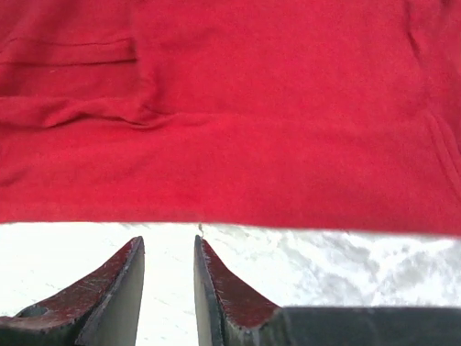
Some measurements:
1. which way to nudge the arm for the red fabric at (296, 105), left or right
right
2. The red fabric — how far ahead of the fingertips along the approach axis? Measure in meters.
0.141 metres
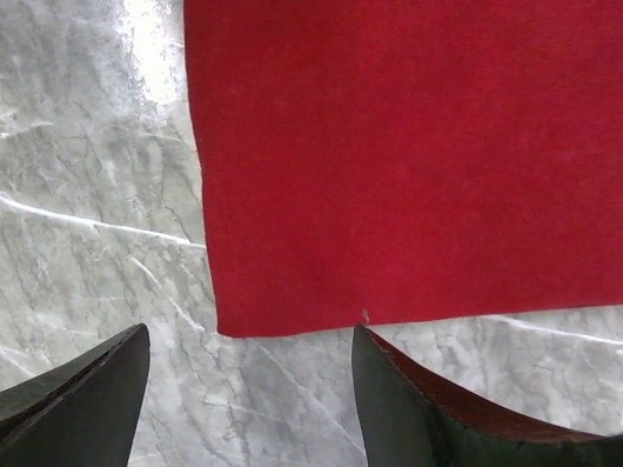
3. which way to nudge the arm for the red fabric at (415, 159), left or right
right
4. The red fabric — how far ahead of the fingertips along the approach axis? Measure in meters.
0.067 metres
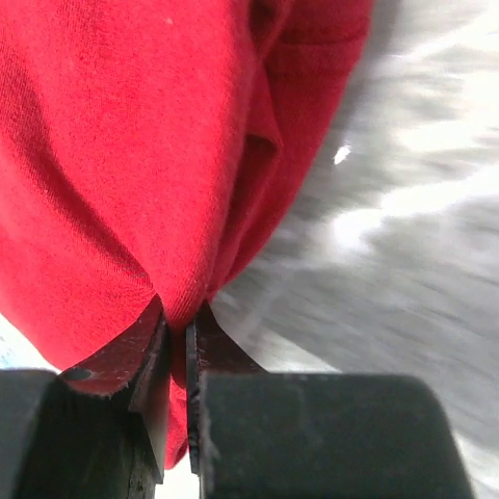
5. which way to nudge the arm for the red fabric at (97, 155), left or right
left
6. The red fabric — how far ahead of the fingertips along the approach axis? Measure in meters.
0.030 metres
